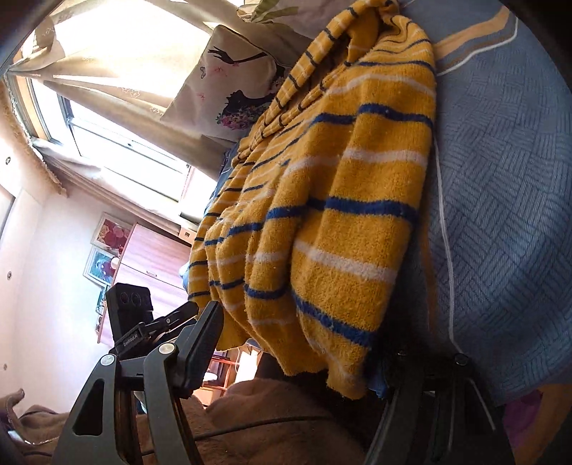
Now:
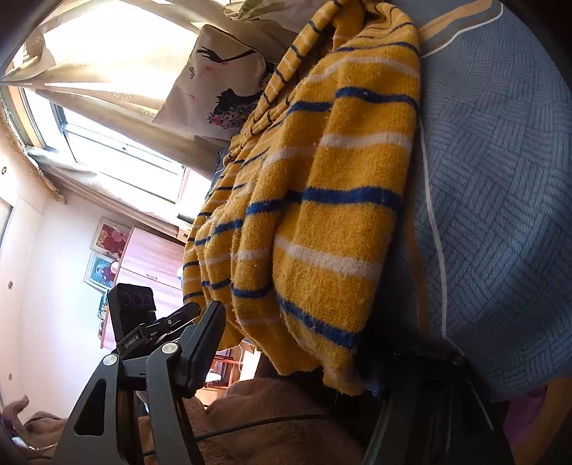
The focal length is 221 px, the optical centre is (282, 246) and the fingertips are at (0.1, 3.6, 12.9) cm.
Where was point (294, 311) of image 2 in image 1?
[311, 311]
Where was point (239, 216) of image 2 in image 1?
[257, 219]
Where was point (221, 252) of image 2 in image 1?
[235, 253]
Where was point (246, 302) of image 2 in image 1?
[260, 302]
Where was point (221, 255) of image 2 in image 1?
[234, 256]
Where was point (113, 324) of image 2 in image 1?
[111, 321]
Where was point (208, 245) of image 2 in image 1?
[221, 245]
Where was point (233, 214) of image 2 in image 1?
[251, 217]
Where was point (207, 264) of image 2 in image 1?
[219, 264]
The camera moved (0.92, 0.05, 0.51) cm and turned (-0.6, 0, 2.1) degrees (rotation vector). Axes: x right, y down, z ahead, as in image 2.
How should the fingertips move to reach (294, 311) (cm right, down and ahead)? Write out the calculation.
In image 1: (311, 311)
Lens distortion: too large to triangulate
Depth by eye ≈ 8.1 cm
Right of the camera = (x − centre x) × depth / focal length = (294 − 282) × 8.1 / 221 = 0.4 cm
Down from the camera = (y − centre y) × depth / focal length = (311 − 246) × 8.1 / 221 = 2.4 cm
From the fingertips = (right, down, depth) − fingertips = (0.4, 2.4, 8.1) − (0.1, 3.6, 12.9) = (0.3, -1.2, -4.8) cm
Is that point where the fingertips would close? no
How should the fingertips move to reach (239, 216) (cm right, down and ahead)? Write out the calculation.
In image 1: (257, 219)
Lens distortion: small
Without the rotation = (257, 219) rotated by (0.6, 0, -2.1) degrees = (256, 218)
Shift in x = 256 − 239 = 17 px
Pixels from centre = 256 − 282 = -26 px
Depth = (focal length × move right − pixels from centre × move ahead) / shift = (221 × 0.92 − (-26) × 0.51) / 17 = (203.32 − (-13.26)) / 17 = 216.58 / 17 = 12.7 cm
Right of the camera = (x − centre x) × depth / focal length = (239 − 282) × 12.7 / 221 = -2.5 cm
Down from the camera = (y − centre y) × depth / focal length = (216 − 246) × 12.7 / 221 = -1.7 cm
From the fingertips = (right, down, depth) − fingertips = (-2.5, -1.7, 12.7) − (0.1, 3.6, 12.9) = (-2.6, -5.3, -0.2) cm
Is that point where the fingertips would close? no
